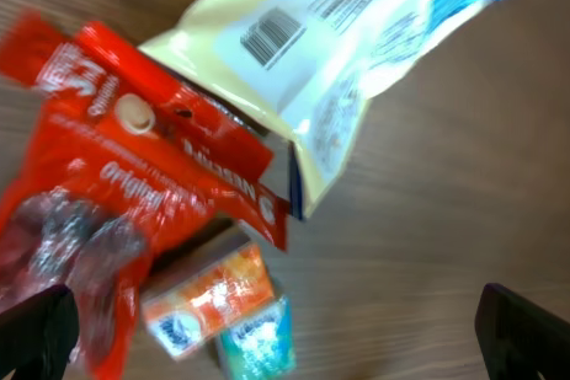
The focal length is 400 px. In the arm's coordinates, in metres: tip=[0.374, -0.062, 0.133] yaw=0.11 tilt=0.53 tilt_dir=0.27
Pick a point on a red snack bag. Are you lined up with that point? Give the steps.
Red snack bag: at (111, 196)
Spot straight below the gripper: (163, 168)
Gap right in the picture ≈ -0.023 m
Gap up in the picture ≈ -0.008 m
Picture right, in the arm's axes = (cos(yaw), sin(yaw)) = (cos(0.11), sin(0.11)) = (0.994, 0.110)
Picture up, in the arm's axes = (-sin(yaw), cos(yaw)) = (-0.110, 0.994)
Move = gap right * picture right + gap up * picture up = -0.023 * (0.994, 0.110) + (-0.008) * (-0.110, 0.994) = (-0.022, -0.010) m
New position = tip + move = (0.374, -0.062) + (-0.022, -0.010) = (0.352, -0.072) m
Distance to move = sqrt((-0.022)^2 + (-0.010)^2) = 0.024 m
Lined up (within 0.02 m)? 0.024 >= 0.02, so no
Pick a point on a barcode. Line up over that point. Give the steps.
Barcode: at (270, 33)
Spot straight below the gripper: (163, 168)
Gap right in the picture ≈ 0.051 m
Gap up in the picture ≈ 0.056 m
Picture right, in the arm's axes = (cos(yaw), sin(yaw)) = (cos(0.11), sin(0.11)) = (0.994, 0.110)
Picture up, in the arm's axes = (-sin(yaw), cos(yaw)) = (-0.110, 0.994)
Move = gap right * picture right + gap up * picture up = 0.051 * (0.994, 0.110) + 0.056 * (-0.110, 0.994) = (0.045, 0.061) m
New position = tip + move = (0.374, -0.062) + (0.045, 0.061) = (0.419, -0.001) m
Distance to move = sqrt(0.045^2 + 0.061^2) = 0.076 m
Already lined up (within 0.02 m)? 0.076 >= 0.02, so no
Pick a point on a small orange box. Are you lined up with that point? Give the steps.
Small orange box: at (209, 290)
Spot straight below the gripper: (163, 168)
Gap right in the picture ≈ 0.022 m
Gap up in the picture ≈ -0.083 m
Picture right, in the arm's axes = (cos(yaw), sin(yaw)) = (cos(0.11), sin(0.11)) = (0.994, 0.110)
Picture up, in the arm's axes = (-sin(yaw), cos(yaw)) = (-0.110, 0.994)
Move = gap right * picture right + gap up * picture up = 0.022 * (0.994, 0.110) + (-0.083) * (-0.110, 0.994) = (0.031, -0.080) m
New position = tip + move = (0.374, -0.062) + (0.031, -0.080) = (0.405, -0.142) m
Distance to move = sqrt(0.031^2 + (-0.080)^2) = 0.086 m
Lined up (within 0.02 m)? 0.086 >= 0.02, so no
